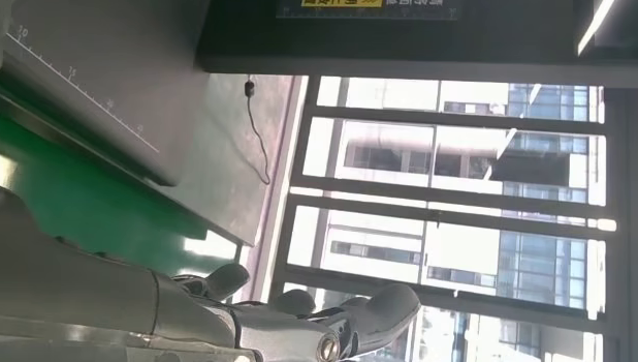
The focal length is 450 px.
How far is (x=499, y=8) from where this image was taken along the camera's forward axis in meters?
0.434

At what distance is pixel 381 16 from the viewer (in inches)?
18.01

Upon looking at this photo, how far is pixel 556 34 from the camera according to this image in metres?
0.414

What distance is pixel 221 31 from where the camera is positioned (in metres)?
0.487

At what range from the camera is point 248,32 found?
481 mm

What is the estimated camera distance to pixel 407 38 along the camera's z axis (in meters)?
0.444

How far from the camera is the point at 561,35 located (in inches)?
16.27

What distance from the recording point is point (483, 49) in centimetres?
42.5

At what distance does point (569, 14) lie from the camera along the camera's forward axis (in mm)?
418
